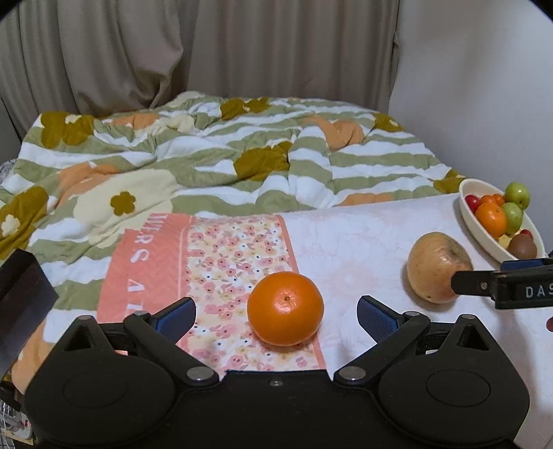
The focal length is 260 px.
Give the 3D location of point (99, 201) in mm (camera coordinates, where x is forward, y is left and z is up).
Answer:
(513, 428, 93)

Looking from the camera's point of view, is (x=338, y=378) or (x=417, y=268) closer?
(x=338, y=378)

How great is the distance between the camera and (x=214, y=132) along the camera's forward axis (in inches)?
32.80

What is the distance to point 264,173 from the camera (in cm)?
65.7

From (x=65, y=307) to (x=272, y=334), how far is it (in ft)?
1.54

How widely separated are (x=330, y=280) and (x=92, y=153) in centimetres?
82.1

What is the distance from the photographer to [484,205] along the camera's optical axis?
0.28m

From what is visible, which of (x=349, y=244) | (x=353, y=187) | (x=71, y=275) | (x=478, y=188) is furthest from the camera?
(x=353, y=187)

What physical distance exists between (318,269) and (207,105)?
95.9 cm

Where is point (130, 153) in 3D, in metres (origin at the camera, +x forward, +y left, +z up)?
(0.682, 0.456, 0.273)

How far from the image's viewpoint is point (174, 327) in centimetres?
11.5

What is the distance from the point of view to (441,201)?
35.6 cm

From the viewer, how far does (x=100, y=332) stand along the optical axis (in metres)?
0.07

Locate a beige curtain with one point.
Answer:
(173, 52)

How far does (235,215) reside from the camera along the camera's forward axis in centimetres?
54.9

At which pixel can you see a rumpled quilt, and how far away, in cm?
[207, 152], 69.9 cm

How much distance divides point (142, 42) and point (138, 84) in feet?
0.72

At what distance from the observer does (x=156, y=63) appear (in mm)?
823

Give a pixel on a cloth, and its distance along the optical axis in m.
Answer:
(346, 238), 0.283 m

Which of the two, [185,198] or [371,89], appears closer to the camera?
[185,198]
